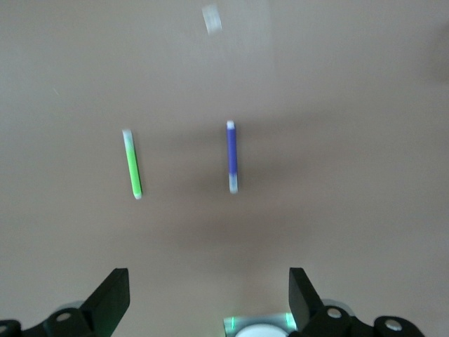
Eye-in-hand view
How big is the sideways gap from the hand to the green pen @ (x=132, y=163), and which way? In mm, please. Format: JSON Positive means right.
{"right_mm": -171}
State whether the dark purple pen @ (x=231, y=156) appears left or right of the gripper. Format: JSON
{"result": "right"}
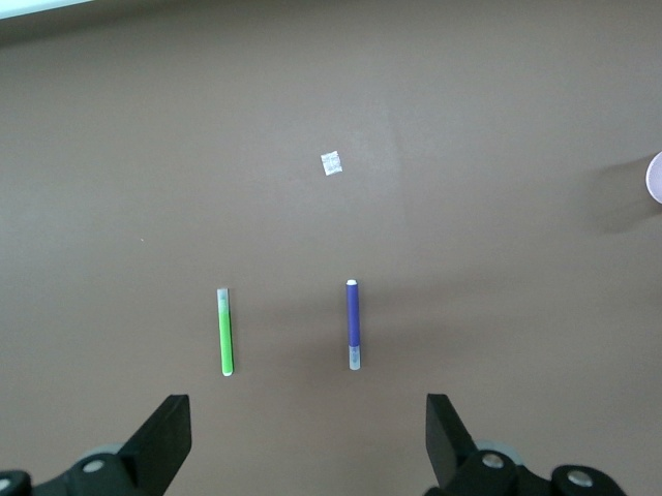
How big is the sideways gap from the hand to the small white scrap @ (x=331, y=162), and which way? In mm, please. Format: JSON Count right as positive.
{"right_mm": 6}
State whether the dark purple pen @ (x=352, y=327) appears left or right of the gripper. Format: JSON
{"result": "right"}
